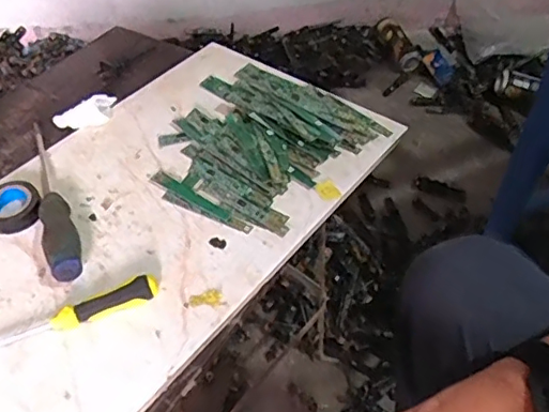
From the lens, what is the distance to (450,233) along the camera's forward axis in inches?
40.70

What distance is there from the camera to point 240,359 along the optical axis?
96.0 cm

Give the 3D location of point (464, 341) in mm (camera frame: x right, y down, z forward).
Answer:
(136, 96, 423)

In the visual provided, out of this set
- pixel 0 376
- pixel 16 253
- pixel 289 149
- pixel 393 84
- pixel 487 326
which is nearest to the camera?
pixel 487 326

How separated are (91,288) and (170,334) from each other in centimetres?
8.9

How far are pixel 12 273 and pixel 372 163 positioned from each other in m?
0.355

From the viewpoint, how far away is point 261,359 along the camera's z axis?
953 mm

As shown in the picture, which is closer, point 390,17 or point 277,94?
point 277,94

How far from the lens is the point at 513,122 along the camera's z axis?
1.140 m

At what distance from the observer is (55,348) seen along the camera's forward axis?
0.486 metres

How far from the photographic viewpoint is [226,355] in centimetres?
95.4

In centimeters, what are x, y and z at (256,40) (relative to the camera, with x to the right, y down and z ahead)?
(-4.2, -38.9, 137.6)

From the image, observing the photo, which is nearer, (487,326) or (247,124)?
(487,326)

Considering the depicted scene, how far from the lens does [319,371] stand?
92.3 centimetres

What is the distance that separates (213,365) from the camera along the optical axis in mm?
931

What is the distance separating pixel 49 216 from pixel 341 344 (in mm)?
537

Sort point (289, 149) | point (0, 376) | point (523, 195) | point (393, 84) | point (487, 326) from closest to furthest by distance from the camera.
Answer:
point (487, 326), point (0, 376), point (289, 149), point (523, 195), point (393, 84)

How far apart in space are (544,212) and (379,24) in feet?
2.031

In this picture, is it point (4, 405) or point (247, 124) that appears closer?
point (4, 405)

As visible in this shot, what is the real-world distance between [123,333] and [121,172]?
0.188 meters

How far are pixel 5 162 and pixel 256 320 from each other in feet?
1.607

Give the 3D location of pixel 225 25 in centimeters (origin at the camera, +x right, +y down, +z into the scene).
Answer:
(-11.6, -42.8, 139.0)

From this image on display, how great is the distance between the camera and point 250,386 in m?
0.902
